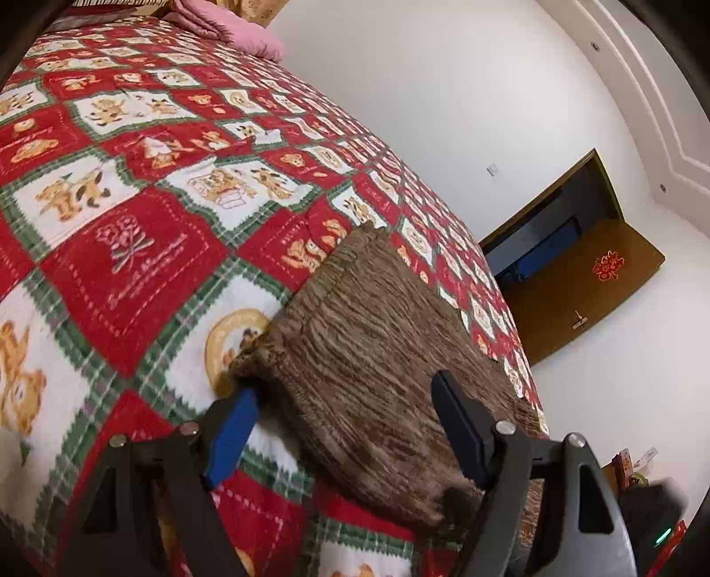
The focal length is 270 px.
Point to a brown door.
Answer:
(590,284)

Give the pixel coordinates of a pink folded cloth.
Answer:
(239, 31)

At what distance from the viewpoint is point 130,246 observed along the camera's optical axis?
10.4 cm

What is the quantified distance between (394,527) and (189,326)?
0.151 meters

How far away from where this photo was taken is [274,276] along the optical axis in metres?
0.163

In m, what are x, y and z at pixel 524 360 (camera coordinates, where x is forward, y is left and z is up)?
(0.587, -0.465, -0.153)

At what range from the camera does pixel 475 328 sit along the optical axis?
40.8 cm

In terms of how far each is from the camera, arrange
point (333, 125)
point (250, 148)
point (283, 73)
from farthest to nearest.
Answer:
point (283, 73) > point (333, 125) > point (250, 148)

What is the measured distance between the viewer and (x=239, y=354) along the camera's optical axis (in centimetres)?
11.8

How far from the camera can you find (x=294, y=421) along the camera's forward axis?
11.3cm

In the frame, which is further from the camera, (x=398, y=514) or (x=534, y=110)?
(x=534, y=110)

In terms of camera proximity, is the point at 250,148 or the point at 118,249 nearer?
the point at 118,249

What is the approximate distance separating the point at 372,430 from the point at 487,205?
2.359m

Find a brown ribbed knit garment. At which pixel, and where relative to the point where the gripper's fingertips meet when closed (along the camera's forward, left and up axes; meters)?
(368, 337), offset (0.048, -0.015, 0.012)

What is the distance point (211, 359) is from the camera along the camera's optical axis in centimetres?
10.8

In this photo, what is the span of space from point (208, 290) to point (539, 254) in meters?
4.586

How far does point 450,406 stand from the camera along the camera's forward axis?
89 millimetres

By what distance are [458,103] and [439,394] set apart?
7.306ft

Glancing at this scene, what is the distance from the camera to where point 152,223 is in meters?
0.120

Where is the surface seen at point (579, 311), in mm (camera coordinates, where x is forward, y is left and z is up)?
(1673, -1982, -80)
